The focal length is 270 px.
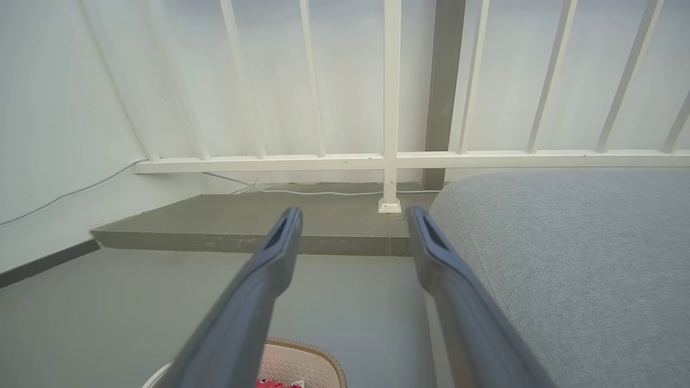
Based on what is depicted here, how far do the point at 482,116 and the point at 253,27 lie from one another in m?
0.812

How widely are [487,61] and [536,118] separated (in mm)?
246

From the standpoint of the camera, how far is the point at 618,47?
2.272ft

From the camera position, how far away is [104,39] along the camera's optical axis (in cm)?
69.3

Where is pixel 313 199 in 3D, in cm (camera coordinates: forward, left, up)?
(94.6, 11.5, -2.4)

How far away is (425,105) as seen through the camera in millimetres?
916

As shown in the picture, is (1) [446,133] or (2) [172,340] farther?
(1) [446,133]

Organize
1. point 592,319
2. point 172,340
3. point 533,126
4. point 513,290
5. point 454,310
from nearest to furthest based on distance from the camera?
point 454,310
point 592,319
point 513,290
point 172,340
point 533,126

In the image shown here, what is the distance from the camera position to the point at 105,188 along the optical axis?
0.845 meters

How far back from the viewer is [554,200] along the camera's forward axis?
0.362 m

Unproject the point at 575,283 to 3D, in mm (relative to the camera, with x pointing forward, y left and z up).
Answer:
(252, -225, -89)

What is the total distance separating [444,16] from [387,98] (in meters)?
0.306

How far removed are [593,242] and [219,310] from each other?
379mm

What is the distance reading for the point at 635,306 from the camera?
0.715 feet

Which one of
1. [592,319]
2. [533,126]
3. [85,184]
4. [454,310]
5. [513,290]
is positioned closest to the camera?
[454,310]

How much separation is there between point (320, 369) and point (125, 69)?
95.9 cm

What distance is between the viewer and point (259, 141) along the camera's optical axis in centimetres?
79.9

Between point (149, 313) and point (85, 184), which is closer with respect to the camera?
point (149, 313)

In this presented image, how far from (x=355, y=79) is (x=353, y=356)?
806mm

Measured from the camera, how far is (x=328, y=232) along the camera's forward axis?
2.542 feet

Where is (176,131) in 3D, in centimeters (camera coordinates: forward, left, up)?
(91.3, 59.4, 21.5)

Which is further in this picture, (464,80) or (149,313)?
(464,80)

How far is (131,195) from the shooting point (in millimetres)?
900
